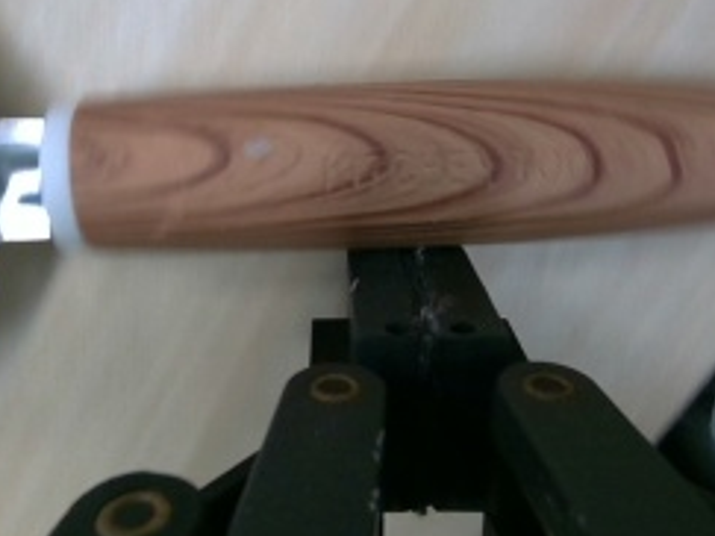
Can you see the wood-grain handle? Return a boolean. true
